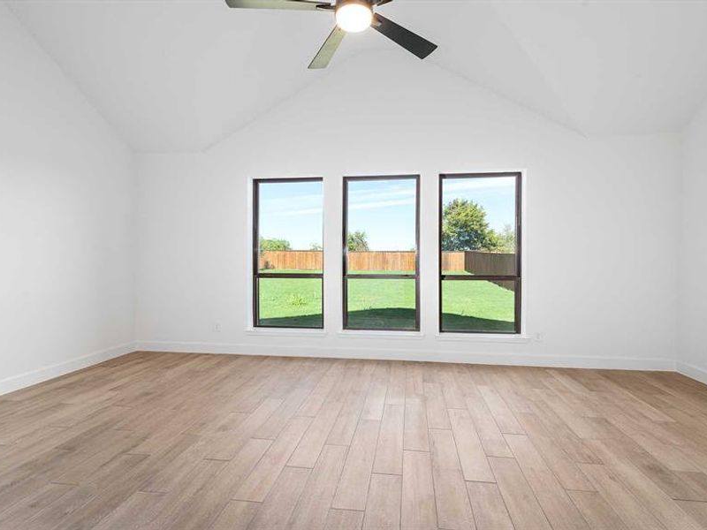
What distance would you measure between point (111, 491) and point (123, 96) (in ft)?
13.4

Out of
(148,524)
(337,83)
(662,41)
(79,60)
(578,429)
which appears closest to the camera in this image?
(148,524)

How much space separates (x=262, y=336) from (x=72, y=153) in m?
2.92

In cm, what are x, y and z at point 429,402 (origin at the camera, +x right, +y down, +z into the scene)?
(66, 117, 341)

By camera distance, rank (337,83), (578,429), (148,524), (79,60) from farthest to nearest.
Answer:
(337,83) > (79,60) > (578,429) > (148,524)

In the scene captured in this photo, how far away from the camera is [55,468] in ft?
7.65

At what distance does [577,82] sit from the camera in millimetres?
3850

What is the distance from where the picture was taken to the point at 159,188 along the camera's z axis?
529 centimetres

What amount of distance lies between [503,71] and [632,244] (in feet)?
7.70

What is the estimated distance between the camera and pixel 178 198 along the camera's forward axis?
5253mm

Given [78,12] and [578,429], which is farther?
[78,12]

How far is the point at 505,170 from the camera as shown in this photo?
184 inches

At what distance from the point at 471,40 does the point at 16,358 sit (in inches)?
210

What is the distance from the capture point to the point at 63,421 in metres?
3.02

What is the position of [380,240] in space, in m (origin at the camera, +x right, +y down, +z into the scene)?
(0.35, -0.31, 5.06)

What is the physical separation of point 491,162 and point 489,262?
46.8 inches

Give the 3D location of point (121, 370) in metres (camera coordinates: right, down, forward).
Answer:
(-2.50, 1.14, 4.39)

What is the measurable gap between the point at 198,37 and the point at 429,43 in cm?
240

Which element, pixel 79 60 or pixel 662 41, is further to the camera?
pixel 79 60

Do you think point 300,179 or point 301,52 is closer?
point 301,52

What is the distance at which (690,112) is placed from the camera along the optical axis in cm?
403

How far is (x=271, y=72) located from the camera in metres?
4.49

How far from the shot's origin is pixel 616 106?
159 inches
